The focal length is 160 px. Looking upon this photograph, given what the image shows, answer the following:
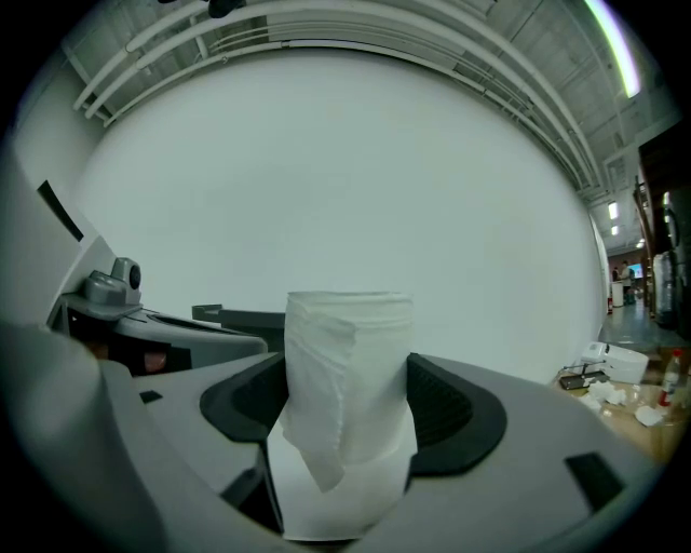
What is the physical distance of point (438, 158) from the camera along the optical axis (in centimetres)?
40.3

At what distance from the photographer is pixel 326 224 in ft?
1.073

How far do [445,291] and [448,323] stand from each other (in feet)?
0.250

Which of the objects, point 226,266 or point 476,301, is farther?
point 476,301

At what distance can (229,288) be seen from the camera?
286mm

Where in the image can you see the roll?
(348, 401)

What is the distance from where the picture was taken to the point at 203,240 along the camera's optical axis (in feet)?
0.942

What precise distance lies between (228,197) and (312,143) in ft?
0.821

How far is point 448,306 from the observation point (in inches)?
13.37

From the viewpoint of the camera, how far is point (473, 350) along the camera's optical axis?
1.097 feet

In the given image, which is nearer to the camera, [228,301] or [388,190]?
[228,301]

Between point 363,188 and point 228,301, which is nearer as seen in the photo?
point 228,301

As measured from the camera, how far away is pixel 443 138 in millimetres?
427

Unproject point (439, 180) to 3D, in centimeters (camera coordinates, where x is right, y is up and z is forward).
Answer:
(26.4, 26.6, 38.7)

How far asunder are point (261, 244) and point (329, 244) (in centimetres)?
13.9

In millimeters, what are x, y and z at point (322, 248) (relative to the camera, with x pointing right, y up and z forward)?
(-49, 52, 320)

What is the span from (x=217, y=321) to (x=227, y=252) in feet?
0.548

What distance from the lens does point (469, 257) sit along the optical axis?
365 millimetres
